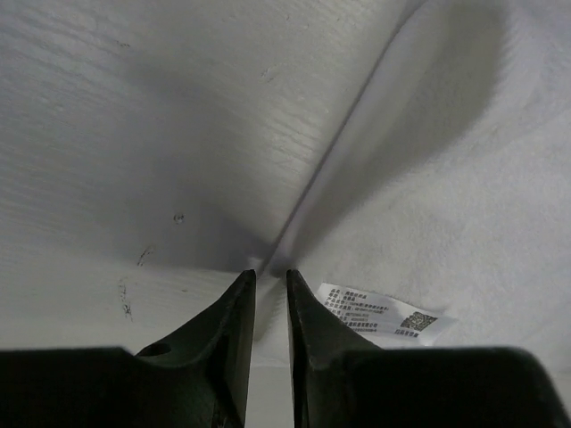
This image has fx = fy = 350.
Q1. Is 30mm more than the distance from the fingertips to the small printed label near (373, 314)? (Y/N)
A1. N.

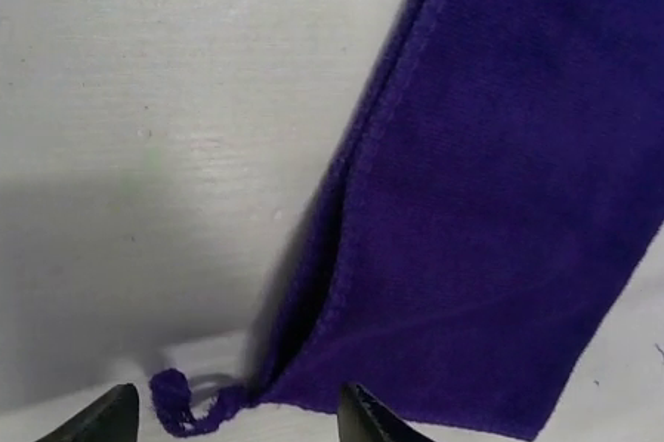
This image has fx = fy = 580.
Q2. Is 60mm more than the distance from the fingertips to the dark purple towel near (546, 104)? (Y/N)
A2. N.

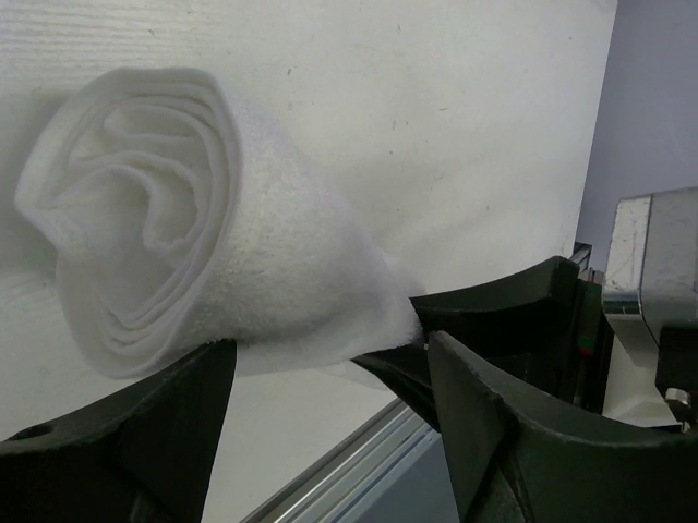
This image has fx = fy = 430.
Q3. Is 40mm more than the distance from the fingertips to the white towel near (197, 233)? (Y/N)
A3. N.

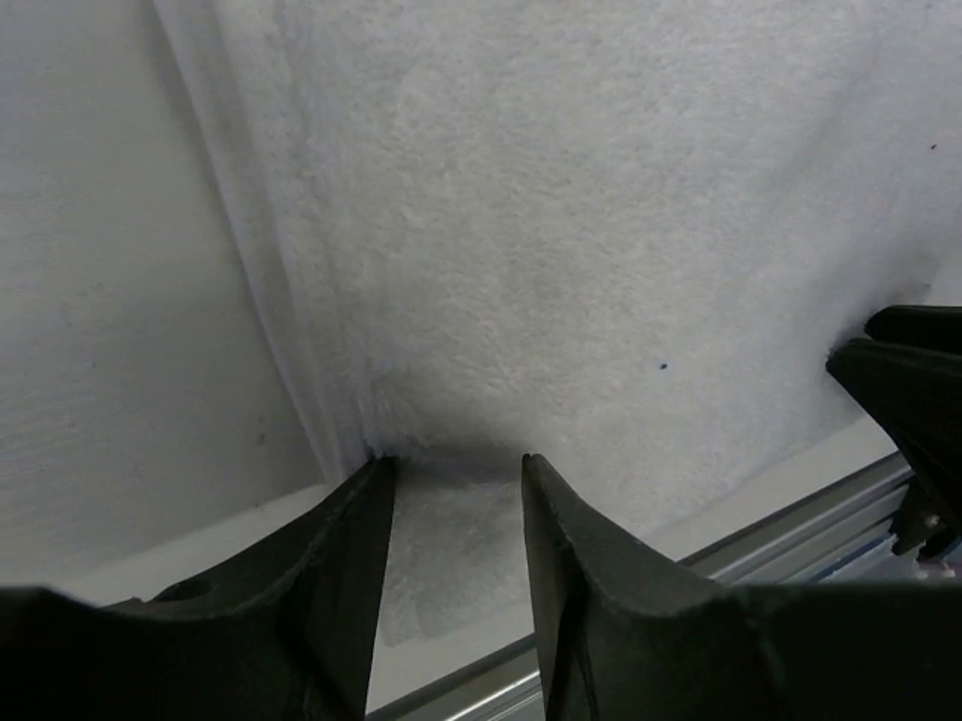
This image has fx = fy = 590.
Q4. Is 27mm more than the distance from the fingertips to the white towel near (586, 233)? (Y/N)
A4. N.

